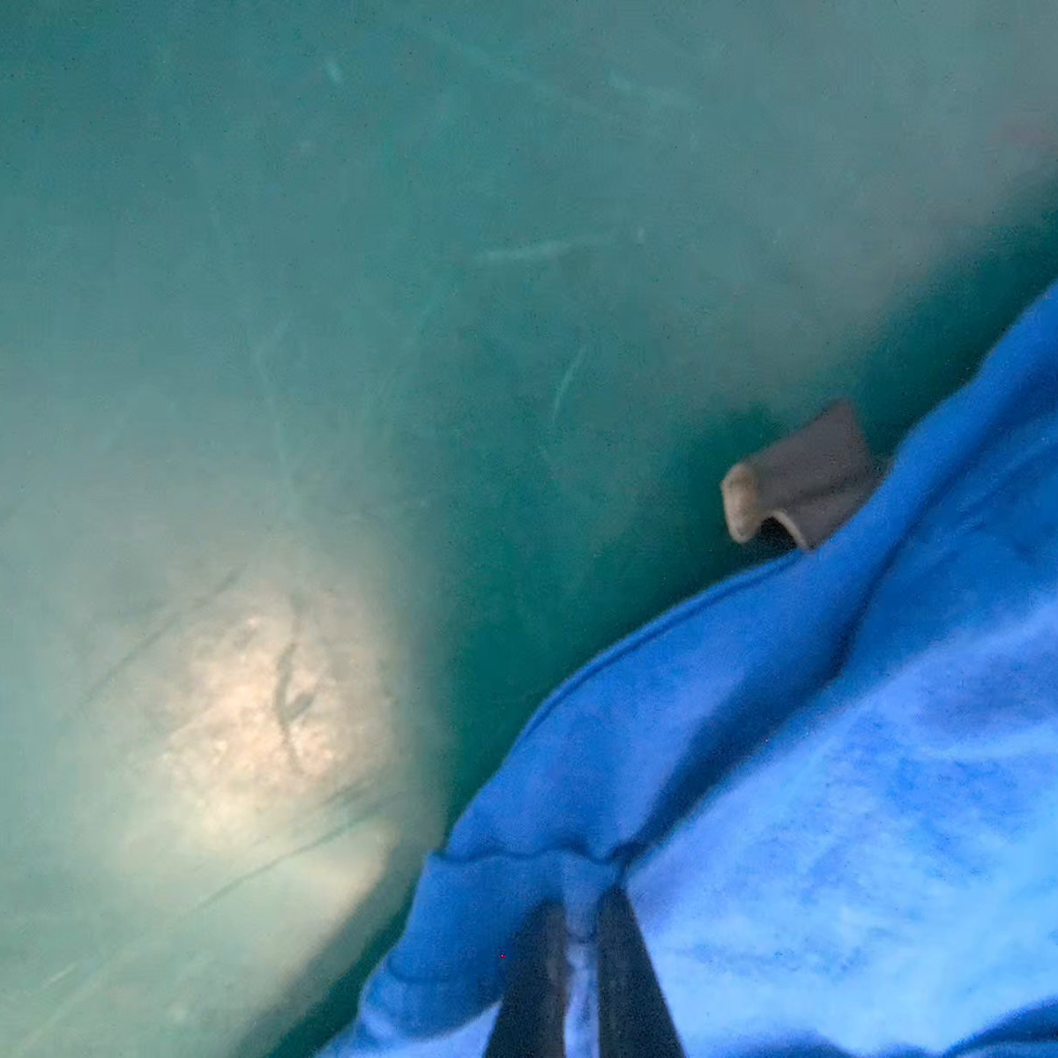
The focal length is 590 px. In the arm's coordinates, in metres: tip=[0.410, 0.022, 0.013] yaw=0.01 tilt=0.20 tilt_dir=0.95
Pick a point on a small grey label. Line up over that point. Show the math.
Small grey label: at (798, 486)
Spot straight below the gripper: (574, 847)
Offset right in the image ≈ 0.029 m
Offset up in the image ≈ 0.060 m
Image right, in the arm's axes = (cos(yaw), sin(yaw)) = (cos(0.01), sin(0.01)) = (1.000, 0.010)
Image up, in the arm's axes = (-sin(yaw), cos(yaw)) = (-0.010, 1.000)
Move = offset right × image right + offset up × image up = 0.029 × (1.000, 0.010) + 0.060 × (-0.010, 1.000) = (0.028, 0.060) m
Goal = tip + move = (0.410, 0.022) + (0.028, 0.060) = (0.438, 0.082) m
Length of the move = √(0.028² + 0.060²) = 0.066 m
Lined up before the move (within 0.02 m)? 0.066 ≥ 0.02, so no
